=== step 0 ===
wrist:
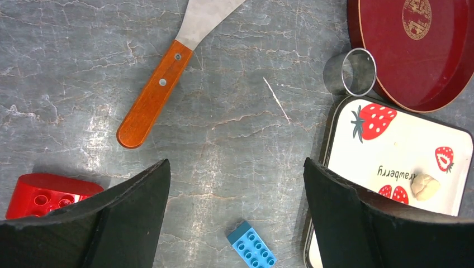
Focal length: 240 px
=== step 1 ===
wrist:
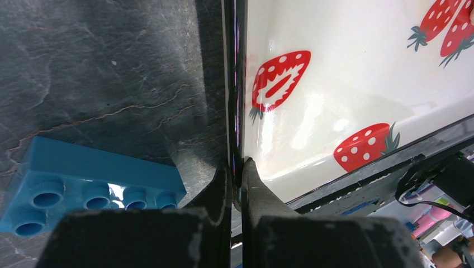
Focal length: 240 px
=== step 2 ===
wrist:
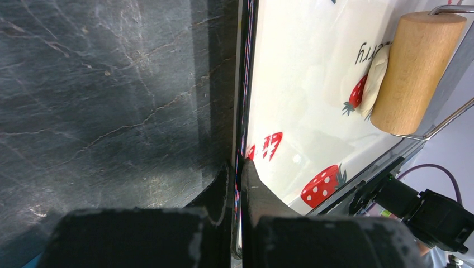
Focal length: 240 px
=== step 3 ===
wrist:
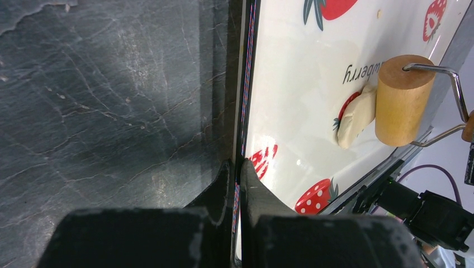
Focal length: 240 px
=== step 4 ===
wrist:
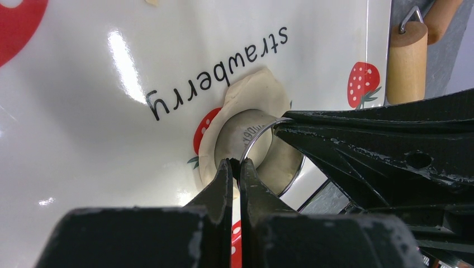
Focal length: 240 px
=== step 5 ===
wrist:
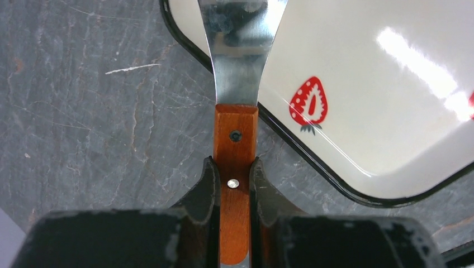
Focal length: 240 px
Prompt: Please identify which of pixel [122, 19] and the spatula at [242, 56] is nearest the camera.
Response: spatula at [242, 56]

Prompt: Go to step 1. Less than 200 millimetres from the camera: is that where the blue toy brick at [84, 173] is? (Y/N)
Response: Y

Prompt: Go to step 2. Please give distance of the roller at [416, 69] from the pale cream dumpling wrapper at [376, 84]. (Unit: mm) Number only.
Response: 31

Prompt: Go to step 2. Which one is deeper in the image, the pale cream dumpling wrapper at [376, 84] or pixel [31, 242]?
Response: pale cream dumpling wrapper at [376, 84]

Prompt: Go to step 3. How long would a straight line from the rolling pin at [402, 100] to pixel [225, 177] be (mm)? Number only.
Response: 179

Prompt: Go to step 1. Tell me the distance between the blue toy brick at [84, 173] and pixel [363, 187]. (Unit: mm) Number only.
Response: 310

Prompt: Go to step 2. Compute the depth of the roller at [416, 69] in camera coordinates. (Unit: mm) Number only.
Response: 192

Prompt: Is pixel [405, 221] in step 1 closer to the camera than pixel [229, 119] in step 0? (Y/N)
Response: N

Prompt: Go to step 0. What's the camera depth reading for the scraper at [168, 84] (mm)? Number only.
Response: 237

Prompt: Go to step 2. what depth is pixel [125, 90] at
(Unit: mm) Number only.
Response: 90

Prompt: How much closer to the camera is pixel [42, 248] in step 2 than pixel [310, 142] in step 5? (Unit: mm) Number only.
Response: 97

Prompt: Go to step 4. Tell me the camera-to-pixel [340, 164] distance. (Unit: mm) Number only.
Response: 152

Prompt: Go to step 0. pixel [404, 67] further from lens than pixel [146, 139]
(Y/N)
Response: Y

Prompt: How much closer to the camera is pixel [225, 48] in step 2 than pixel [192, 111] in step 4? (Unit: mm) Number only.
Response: 35

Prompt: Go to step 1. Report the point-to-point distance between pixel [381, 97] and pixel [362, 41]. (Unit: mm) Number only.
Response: 65

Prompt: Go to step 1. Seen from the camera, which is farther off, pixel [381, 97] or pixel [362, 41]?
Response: pixel [381, 97]

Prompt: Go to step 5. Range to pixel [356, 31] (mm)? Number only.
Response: 172

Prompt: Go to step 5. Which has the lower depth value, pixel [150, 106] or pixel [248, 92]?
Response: pixel [248, 92]

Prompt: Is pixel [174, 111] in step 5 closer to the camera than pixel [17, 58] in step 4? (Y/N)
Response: N

